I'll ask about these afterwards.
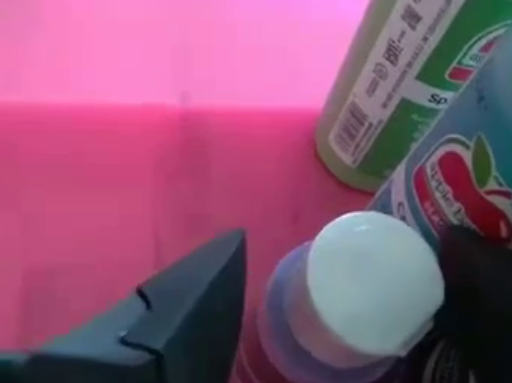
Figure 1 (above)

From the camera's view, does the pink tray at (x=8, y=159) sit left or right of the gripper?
left
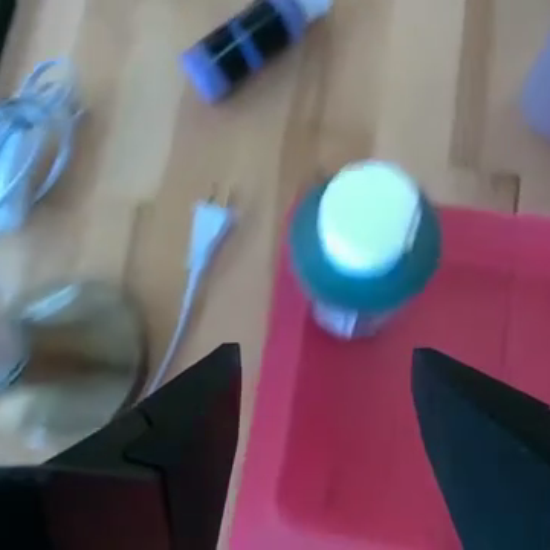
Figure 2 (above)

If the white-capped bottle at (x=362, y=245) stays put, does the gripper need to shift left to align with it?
no
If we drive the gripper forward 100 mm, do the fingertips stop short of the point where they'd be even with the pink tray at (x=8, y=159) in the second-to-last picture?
no
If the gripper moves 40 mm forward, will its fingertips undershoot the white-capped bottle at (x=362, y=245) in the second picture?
no
